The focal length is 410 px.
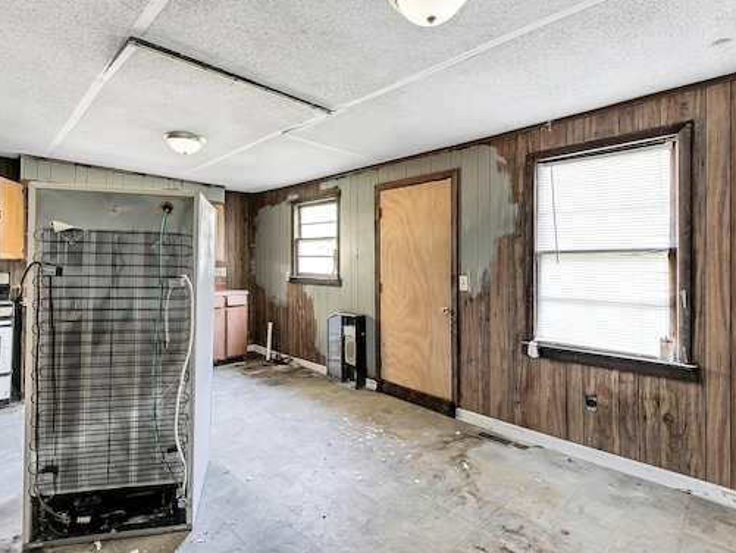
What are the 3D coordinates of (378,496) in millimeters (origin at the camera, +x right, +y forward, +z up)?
(54, 2402, -1271)

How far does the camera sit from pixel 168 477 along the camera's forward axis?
2.03 metres

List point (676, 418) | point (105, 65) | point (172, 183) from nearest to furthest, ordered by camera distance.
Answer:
point (105, 65), point (676, 418), point (172, 183)

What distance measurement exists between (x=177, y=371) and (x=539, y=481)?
2.25 m

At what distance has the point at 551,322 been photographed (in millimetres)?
3088

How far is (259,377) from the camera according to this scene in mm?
4732

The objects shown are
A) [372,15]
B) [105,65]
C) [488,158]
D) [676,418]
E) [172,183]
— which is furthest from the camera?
[172,183]

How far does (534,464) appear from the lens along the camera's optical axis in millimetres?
2841

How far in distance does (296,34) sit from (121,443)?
2118 millimetres

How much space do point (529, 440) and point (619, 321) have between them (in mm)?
1108

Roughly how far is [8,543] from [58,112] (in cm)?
263

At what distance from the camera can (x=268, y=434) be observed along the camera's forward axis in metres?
3.17

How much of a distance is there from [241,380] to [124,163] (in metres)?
2.70

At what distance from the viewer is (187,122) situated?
9.87 ft

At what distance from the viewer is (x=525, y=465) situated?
2818mm

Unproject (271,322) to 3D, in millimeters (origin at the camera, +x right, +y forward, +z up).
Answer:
(-1389, 5772, -656)

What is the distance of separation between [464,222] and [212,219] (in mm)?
2126

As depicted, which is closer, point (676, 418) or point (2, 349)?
point (676, 418)

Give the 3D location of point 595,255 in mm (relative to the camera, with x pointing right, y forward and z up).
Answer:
(1540, 2854, 147)

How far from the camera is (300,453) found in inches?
114

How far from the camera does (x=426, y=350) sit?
12.7ft

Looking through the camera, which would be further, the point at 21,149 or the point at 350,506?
the point at 21,149

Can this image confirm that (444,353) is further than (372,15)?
Yes
